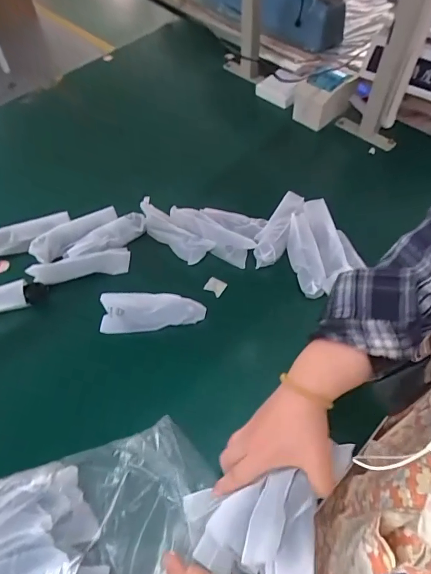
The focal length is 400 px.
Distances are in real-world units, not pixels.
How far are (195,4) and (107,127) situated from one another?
37.7cm

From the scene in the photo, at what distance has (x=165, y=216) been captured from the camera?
0.664 m

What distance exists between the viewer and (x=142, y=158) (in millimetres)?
1206

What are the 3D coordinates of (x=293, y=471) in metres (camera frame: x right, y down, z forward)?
(0.071, 0.168, 0.367)

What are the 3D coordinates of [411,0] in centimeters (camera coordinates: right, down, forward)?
(33.5, -48.9, 69.1)

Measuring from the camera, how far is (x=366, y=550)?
33.6 centimetres

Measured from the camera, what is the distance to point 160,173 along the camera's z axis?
1.255 meters

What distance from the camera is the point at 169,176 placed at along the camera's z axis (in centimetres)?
124.6

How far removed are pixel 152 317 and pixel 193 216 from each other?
189 mm

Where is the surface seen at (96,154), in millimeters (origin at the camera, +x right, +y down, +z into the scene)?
(-361, -400, 1223)

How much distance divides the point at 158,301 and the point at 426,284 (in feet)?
1.165

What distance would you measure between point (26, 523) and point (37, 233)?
43.1 cm

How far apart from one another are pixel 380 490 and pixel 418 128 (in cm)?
74.0

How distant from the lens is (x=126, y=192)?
1.341 m

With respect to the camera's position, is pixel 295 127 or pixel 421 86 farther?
pixel 295 127

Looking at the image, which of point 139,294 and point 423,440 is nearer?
point 423,440

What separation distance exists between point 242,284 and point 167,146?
26.03 inches

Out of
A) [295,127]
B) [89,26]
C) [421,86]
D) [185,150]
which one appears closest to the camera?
[421,86]

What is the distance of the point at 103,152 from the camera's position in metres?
1.218

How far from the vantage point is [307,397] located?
371mm

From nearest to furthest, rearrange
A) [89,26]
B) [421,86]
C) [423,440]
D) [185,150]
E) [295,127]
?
[423,440], [421,86], [295,127], [185,150], [89,26]

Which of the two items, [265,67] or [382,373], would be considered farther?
[265,67]

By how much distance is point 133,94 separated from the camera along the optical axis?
3.339ft
